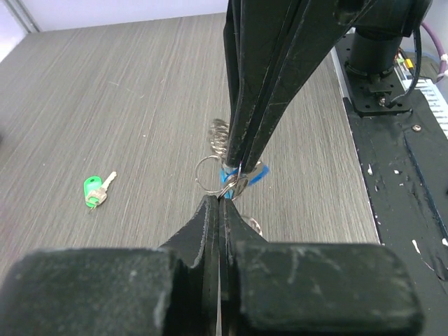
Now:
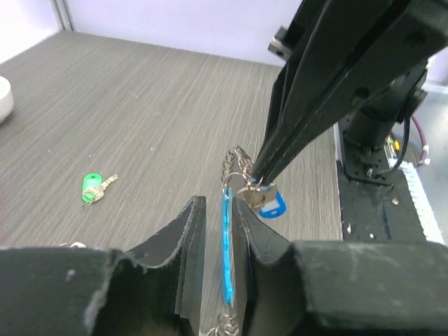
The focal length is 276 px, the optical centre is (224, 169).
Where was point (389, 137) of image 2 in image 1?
[399, 55]
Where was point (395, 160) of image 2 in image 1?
[409, 81]
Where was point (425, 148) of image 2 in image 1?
[443, 57]
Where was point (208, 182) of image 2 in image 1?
[209, 156]
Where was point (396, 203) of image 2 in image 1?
[419, 129]
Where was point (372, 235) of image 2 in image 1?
[396, 171]
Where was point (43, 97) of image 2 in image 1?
[25, 110]
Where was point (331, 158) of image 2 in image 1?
[336, 97]
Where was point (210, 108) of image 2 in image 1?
[195, 75]
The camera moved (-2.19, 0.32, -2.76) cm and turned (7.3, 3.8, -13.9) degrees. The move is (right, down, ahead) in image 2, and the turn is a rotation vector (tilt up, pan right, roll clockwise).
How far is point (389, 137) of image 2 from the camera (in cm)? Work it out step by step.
Match in image 1: (399, 55)
Lens distortion: small
Corrected for the turn = (399, 55) rotated by (-7.3, -3.8, 13.9) degrees = (386, 137)
Shift in x = 386 − 389 = -3 px, too small to triangulate
Depth by eye ≈ 49.7 cm
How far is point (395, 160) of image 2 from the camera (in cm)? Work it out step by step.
Match in image 1: (409, 81)
Lens distortion: small
Corrected for the turn = (409, 81) rotated by (-7.3, -3.8, 13.9) degrees = (391, 162)
Shift in x = 391 − 395 = -4 px, too small to triangulate
Depth by eye ≈ 45.2 cm
